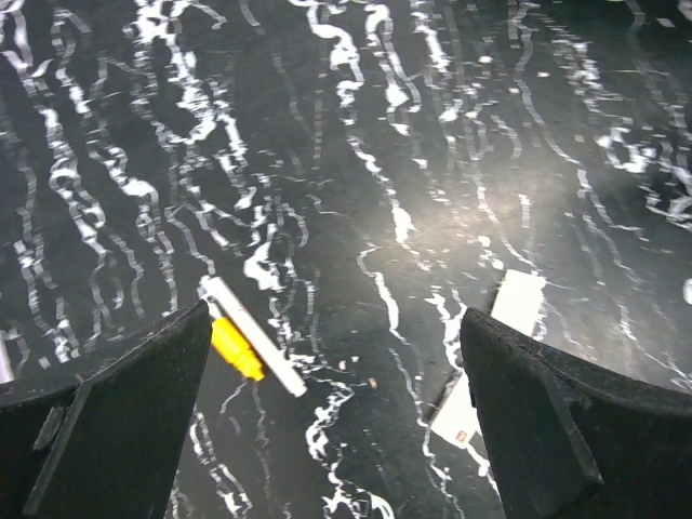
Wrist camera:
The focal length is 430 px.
What distance separates the surface at 424,147 from the camera, in mm? Answer in a sentence.

I'd say 355 mm.

depth from camera for the surface at 607,426
In mm, please. Tell me briefly.

Roughly 67 mm from the viewpoint.

How far is the surface at 324,245 from me, looking through this camera, in mm? Answer in a sentence.

I'd estimate 359 mm.

Distance, the surface at 424,147 to the surface at 324,245, in mm? Tell me briefly.

Straight line: 117 mm.

Check which of the surface at 655,300 and the surface at 112,267 is farther from the camera. Answer in a sentence.

The surface at 112,267 is the farther one.

Are the camera and the surface at 533,183 less than 100 mm apart?

no

Depth of the surface at 68,154 from the viewer, in mm? Answer in a sentence.

It's roughly 395 mm from the lens.

